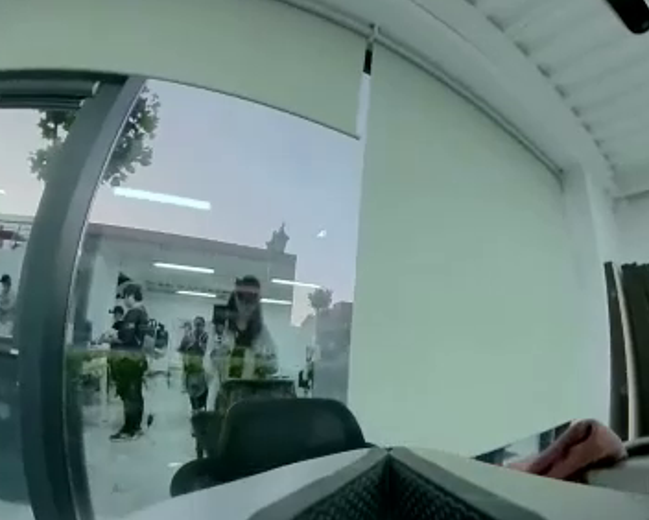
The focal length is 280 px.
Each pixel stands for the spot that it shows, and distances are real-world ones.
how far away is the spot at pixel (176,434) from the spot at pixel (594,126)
About 3.175 m

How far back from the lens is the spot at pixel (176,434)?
About 0.681 m

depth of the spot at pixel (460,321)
About 0.955 m

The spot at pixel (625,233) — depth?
About 1.780 m

